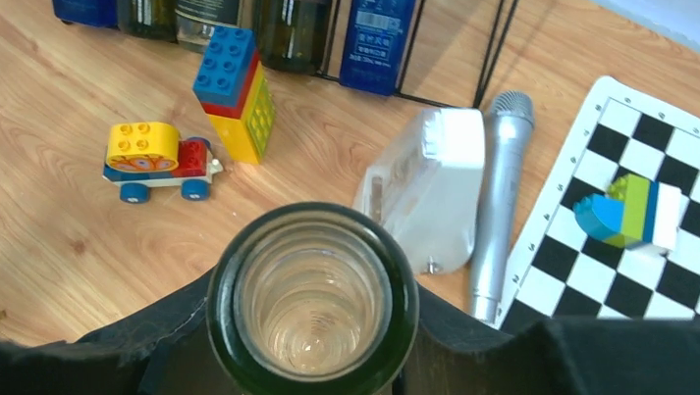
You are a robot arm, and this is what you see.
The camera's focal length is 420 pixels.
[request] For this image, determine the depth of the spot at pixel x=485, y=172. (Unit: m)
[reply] 0.428 meters
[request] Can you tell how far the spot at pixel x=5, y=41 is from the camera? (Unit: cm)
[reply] 50.1 centimeters
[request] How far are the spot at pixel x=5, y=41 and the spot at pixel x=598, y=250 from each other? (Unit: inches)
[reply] 28.3 inches
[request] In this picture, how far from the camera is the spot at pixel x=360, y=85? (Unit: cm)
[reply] 44.2 centimeters
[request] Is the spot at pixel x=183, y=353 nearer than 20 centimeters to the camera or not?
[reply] yes
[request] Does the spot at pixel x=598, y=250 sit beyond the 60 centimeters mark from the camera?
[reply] no
